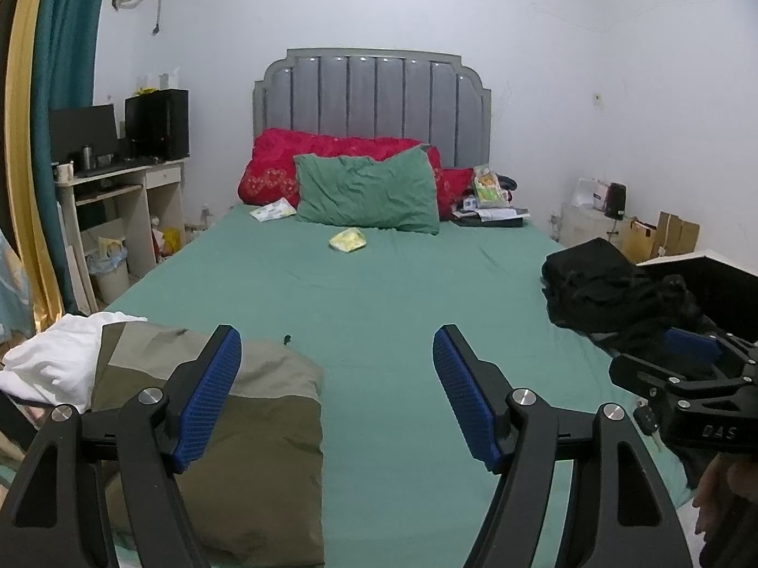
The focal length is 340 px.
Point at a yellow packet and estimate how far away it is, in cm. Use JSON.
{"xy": [350, 241], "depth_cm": 112.8}
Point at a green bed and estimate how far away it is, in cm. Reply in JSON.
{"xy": [385, 297], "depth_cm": 80.1}
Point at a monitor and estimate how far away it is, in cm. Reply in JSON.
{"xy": [84, 131], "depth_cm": 129.3}
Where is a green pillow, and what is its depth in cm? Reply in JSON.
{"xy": [369, 194], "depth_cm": 135.4}
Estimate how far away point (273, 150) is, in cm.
159.2
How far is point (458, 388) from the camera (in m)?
0.098
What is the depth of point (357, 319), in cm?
70.3
